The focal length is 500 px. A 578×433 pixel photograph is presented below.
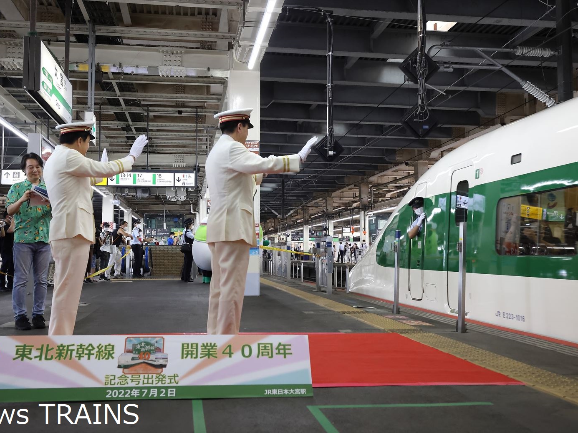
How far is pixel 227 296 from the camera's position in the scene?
3.34 m

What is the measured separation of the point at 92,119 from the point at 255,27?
11.3 ft

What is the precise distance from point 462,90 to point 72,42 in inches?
380

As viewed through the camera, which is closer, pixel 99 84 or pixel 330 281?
pixel 330 281

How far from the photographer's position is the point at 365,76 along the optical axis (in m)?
13.1

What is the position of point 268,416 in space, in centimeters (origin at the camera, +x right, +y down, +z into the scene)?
(-11, 105, 261)

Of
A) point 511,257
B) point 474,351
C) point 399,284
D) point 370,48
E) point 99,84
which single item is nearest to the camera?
point 474,351

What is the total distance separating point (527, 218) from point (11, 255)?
1023cm

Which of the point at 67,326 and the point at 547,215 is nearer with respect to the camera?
the point at 67,326

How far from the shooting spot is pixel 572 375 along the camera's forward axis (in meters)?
3.69

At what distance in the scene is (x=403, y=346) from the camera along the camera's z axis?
445 cm

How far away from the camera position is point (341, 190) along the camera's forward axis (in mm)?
36557

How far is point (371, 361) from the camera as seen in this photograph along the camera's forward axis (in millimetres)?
3843

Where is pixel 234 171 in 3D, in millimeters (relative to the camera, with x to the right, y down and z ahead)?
(-370, -309, 3368)

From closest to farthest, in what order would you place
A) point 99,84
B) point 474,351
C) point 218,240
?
point 218,240
point 474,351
point 99,84

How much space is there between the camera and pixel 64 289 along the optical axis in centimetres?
351

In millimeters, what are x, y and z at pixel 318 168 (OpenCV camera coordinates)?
(1526, -2482, 25724)

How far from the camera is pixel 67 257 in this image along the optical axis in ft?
11.5

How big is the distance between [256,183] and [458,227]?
4.02 m

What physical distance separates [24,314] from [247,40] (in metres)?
5.81

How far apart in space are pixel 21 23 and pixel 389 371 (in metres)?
9.81

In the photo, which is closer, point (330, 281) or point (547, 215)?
point (547, 215)

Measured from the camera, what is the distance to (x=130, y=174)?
15.0 m
